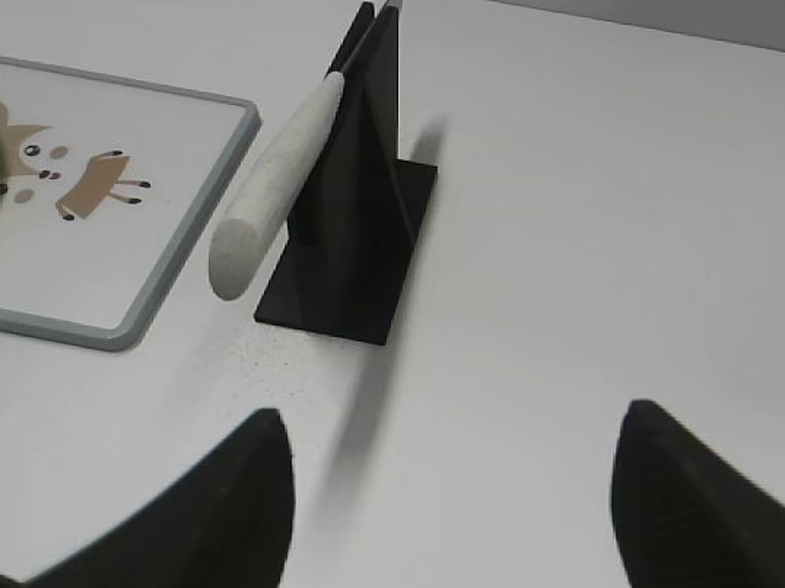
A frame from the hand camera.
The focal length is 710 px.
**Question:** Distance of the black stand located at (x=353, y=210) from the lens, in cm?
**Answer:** The black stand located at (x=353, y=210) sits about 39.5 centimeters away.

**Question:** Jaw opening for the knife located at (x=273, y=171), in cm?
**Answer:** About 1.9 centimeters across.

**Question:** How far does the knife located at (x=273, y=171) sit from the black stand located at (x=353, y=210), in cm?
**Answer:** roughly 11.6 centimeters

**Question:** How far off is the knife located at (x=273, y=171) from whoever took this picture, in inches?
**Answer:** Maybe 11.0 inches.

